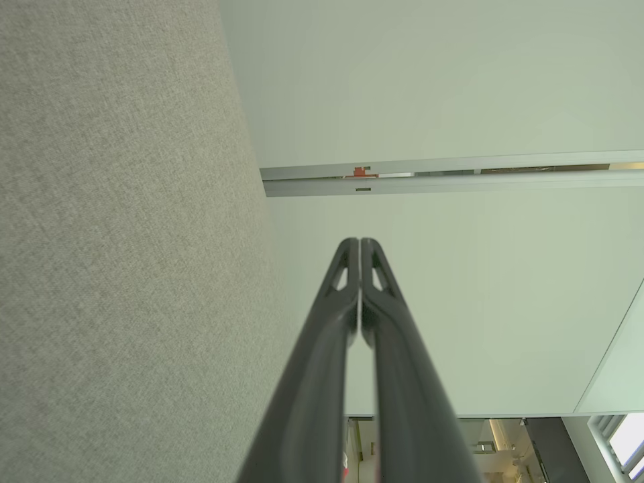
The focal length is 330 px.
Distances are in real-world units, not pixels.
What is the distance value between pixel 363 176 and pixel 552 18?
416mm

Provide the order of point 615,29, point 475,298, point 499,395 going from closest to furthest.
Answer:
1. point 615,29
2. point 475,298
3. point 499,395

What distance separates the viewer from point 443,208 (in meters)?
0.685

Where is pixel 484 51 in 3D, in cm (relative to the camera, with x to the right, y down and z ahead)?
(27.6, -32.5, 51.7)

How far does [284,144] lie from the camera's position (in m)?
0.670

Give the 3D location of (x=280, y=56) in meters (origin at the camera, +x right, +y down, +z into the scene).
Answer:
(-0.073, -0.334, 0.579)

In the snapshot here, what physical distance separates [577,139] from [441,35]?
32.5 centimetres

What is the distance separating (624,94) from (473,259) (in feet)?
1.382

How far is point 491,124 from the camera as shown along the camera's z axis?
57.8 centimetres

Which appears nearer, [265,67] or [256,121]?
[265,67]

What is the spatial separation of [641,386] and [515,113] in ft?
3.245

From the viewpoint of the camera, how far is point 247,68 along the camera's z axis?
598 millimetres

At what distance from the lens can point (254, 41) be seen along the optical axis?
571 millimetres

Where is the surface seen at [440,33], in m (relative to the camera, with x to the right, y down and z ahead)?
(0.199, -0.352, 0.516)

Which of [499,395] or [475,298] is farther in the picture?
[499,395]

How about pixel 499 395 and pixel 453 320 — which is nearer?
pixel 453 320

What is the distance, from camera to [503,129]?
22.82 inches

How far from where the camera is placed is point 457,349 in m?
0.909

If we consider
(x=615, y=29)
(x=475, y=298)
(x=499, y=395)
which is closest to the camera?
(x=615, y=29)

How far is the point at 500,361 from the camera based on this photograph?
91.0 cm

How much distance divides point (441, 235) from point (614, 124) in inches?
14.95

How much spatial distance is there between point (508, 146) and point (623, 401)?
38.73 inches

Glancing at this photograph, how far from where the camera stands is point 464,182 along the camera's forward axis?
2.104 feet
